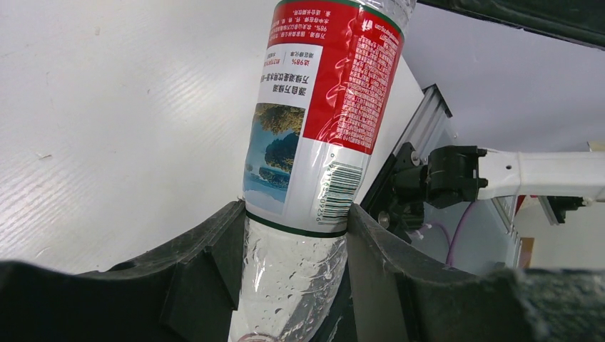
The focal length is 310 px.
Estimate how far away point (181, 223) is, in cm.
31.8
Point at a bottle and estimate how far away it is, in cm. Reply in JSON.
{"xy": [332, 53], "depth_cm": 11.8}
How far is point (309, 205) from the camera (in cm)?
12.3
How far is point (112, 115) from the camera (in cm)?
29.2
